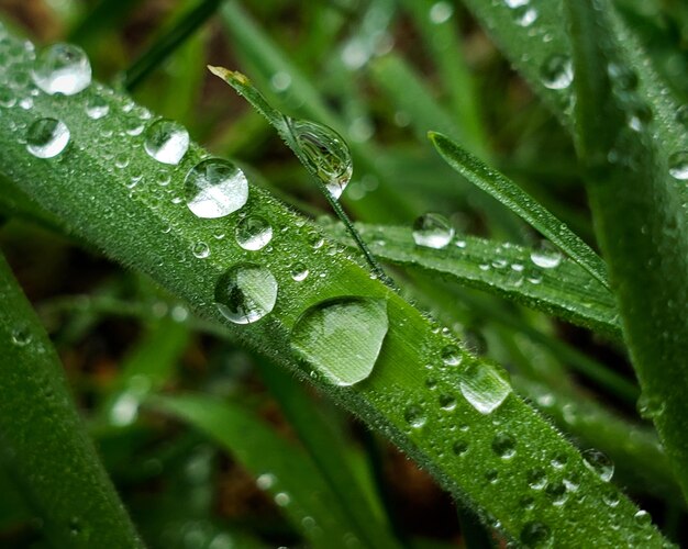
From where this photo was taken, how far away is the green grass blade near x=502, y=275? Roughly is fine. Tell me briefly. The camera is 0.06m from the green grass blade near x=502, y=275.
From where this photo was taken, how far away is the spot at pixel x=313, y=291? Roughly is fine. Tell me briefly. The camera is 0.05m from the spot at pixel x=313, y=291.
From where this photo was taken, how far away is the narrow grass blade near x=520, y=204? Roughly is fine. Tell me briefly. The camera is 0.06m from the narrow grass blade near x=520, y=204.
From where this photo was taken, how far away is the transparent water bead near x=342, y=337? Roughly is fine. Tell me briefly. The camera is 0.05m from the transparent water bead near x=342, y=337.
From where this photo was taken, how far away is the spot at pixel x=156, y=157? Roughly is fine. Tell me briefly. The camera is 0.06m from the spot at pixel x=156, y=157.
